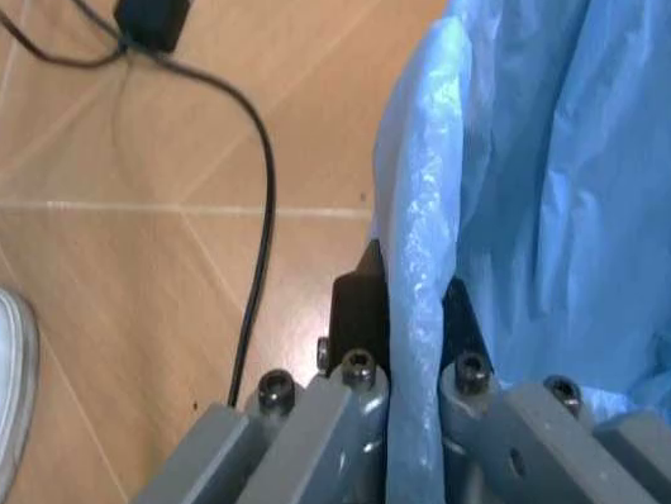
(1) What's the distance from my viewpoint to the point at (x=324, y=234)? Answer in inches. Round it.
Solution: 14 inches or so.
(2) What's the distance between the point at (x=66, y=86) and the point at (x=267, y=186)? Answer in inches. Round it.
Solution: It's about 9 inches.
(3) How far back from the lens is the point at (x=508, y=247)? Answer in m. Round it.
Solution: Looks like 0.21 metres.
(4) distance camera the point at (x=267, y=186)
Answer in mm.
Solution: About 376 millimetres.
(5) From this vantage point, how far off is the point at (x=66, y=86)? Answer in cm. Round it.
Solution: Approximately 43 centimetres.
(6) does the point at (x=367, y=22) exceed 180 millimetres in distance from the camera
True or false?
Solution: true
